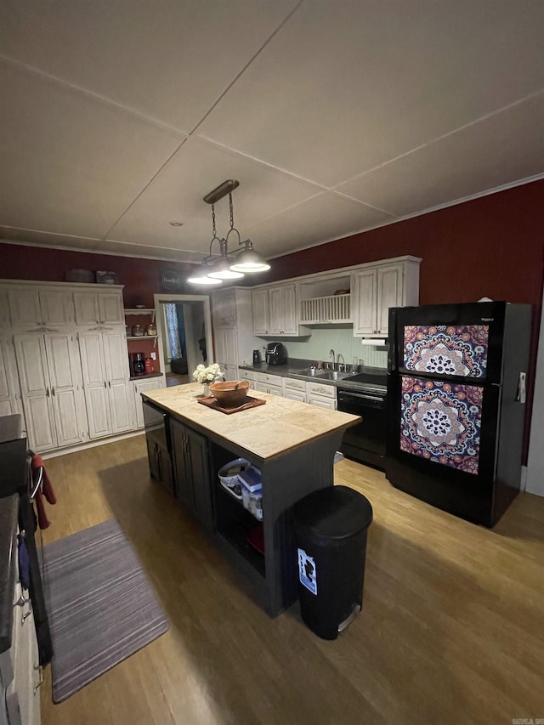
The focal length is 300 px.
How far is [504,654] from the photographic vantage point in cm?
143

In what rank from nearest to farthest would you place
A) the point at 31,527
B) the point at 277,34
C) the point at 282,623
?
the point at 277,34
the point at 31,527
the point at 282,623

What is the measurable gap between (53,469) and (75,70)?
3.72 m

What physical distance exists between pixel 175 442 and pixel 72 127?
2.13 meters

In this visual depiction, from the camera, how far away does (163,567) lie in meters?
2.01

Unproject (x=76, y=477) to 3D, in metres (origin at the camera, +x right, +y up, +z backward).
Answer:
(-2.15, -1.26, -3.27)

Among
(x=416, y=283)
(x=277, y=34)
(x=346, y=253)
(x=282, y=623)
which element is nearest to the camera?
(x=277, y=34)

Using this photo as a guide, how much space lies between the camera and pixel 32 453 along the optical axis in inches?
63.2

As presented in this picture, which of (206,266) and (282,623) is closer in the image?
(282,623)

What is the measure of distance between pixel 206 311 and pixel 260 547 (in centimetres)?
422

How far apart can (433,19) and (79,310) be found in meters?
4.11

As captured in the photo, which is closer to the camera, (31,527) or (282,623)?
(31,527)

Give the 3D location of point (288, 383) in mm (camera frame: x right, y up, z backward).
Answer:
(226, -289, -4066)

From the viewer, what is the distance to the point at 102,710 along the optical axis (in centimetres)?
128

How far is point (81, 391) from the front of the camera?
3.89 m

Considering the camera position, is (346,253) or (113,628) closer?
(113,628)

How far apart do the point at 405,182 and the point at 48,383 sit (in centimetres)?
436

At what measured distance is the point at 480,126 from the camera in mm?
1693

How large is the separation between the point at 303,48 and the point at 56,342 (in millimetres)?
3869

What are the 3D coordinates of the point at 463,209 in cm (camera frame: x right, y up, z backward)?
(179, 143, -279)

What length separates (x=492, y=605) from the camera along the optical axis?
1.67 m

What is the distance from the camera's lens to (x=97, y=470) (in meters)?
3.40

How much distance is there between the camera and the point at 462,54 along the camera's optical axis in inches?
48.4
